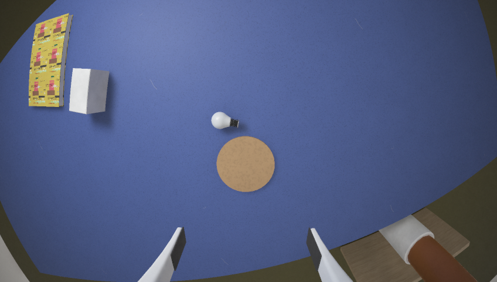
How far forward of the tool tip is the bulb, along the tool axis (inches)? -> 6.0
Forward gap along the approach axis between gripper tips and the spot at [101, 17] (inches)? -> 7.2
Would a move to the left bring the gripper in line with the block? (Y/N) -> Y
Does the direction the gripper faces take it within 2 in of the spot at [177, 171]? (Y/N) -> N
what correction lines the end effector up with the bulb? horizontal and vertical
In inches, please. -> left by 1.2, up by 2.6
In end-effector terms, how much left/right and up/down until the tool tip points at the spot at [101, 17] (inches)? -> left by 9.9, up by 9.9
